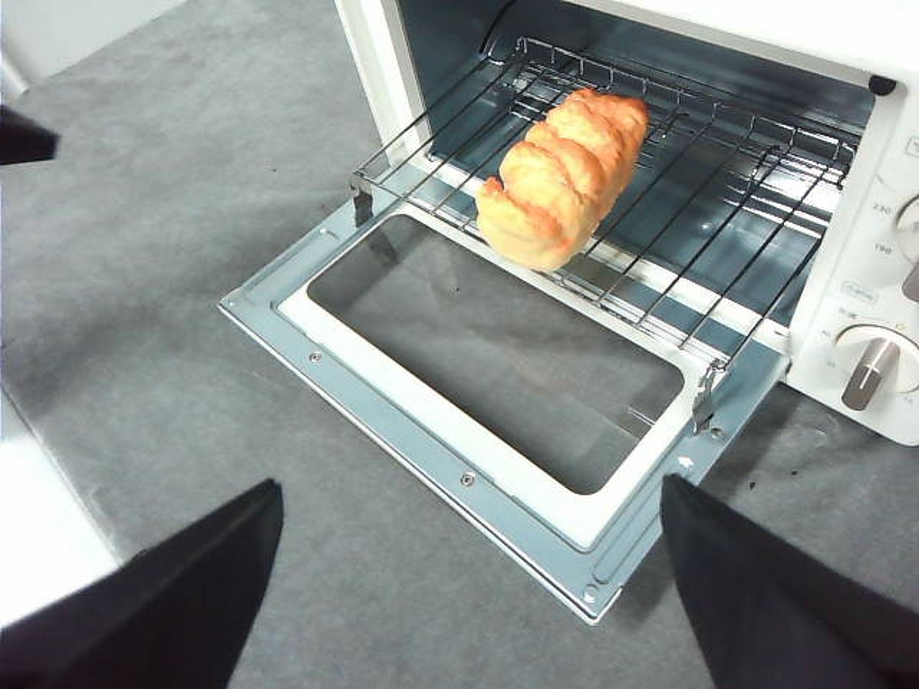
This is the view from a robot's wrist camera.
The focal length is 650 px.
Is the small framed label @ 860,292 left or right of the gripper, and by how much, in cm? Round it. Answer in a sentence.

Laterally, the small framed label @ 860,292 lies away from the gripper tips by 16 centimetres to the right.

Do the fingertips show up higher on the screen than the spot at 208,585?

Yes.

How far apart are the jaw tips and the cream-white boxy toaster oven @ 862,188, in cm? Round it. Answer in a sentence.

From the fingertips, the distance to the cream-white boxy toaster oven @ 862,188 comes to 19 centimetres.

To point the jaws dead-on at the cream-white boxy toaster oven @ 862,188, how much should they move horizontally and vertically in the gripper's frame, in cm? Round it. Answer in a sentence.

The sideways and vertical offset from the gripper's axis to the cream-white boxy toaster oven @ 862,188 is 14 centimetres to the right and 4 centimetres up.

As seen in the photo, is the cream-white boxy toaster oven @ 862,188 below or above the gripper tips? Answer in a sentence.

In the photo, the cream-white boxy toaster oven @ 862,188 is above the gripper tips.

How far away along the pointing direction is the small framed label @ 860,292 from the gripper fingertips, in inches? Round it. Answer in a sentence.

Measured along the approach axis, the fingertips are short of the small framed label @ 860,292 by 6 inches.

